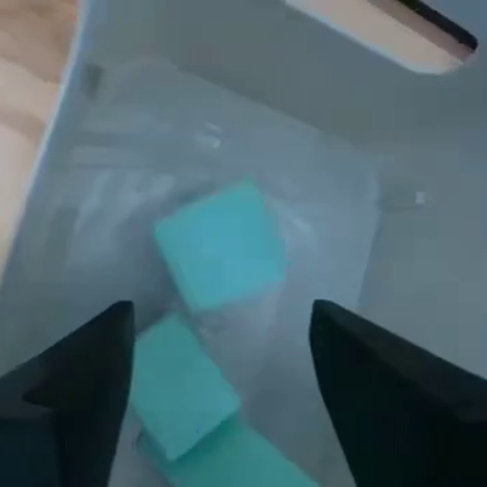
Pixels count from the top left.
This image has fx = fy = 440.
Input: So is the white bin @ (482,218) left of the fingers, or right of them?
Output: Right
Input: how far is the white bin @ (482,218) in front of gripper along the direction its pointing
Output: 2.1 in
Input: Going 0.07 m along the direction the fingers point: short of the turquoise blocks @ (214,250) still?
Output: No
